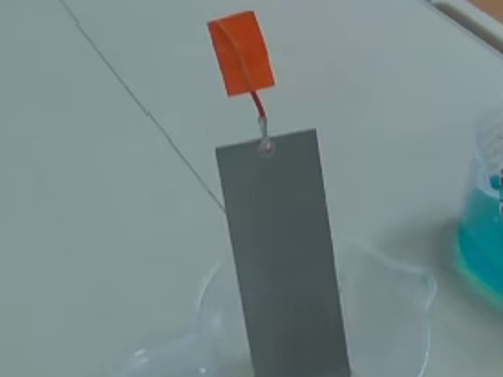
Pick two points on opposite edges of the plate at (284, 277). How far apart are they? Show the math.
Physical size ~ 4.5 cm
Opposite edges: (240, 292), (337, 277)
Size in pixels = sqrt((337 - 240)**2 + (292 - 277)**2) = 98 px
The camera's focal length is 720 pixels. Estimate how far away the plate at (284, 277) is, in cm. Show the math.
Distance from the camera = focal length * physical size / size in pixels = 720 * 4.5 / 98 = 33.1 cm
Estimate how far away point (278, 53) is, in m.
0.544
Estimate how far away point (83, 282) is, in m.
0.410
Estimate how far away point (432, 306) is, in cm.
38.7
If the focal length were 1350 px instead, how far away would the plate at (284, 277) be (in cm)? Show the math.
Distance from the camera = focal length * physical size / size in pixels = 1350 * 4.5 / 98 = 62.0 cm
